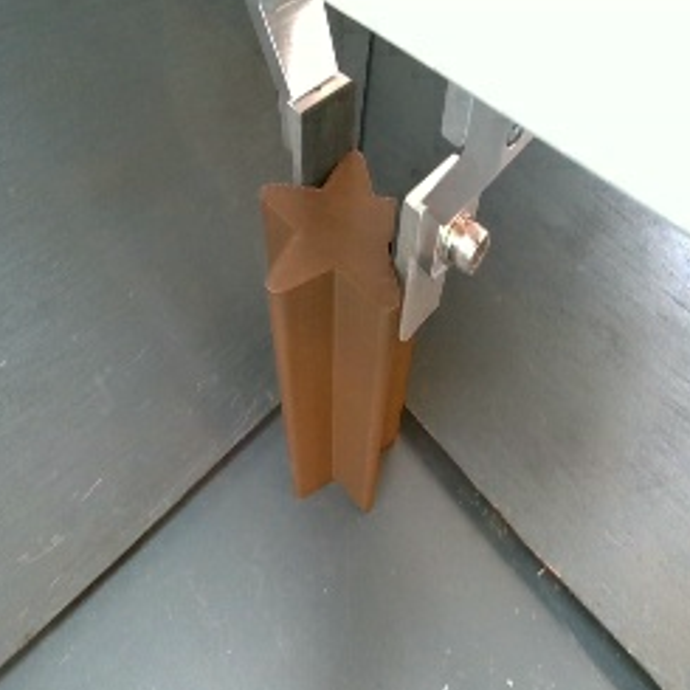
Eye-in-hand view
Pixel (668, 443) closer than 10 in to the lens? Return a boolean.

True

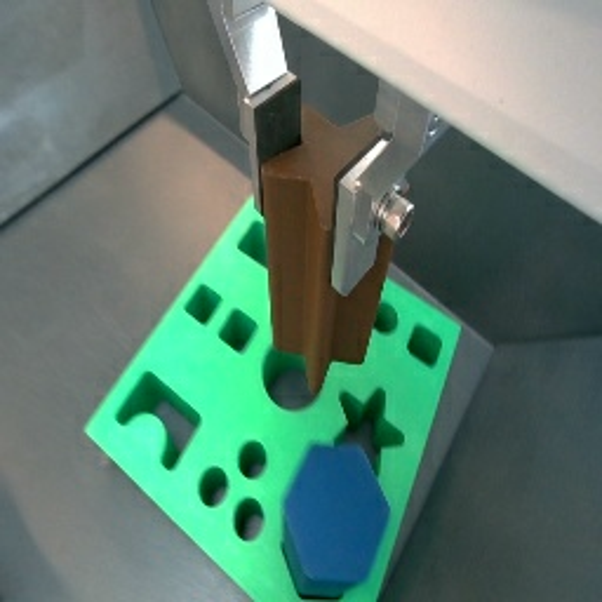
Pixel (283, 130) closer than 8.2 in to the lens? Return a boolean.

True

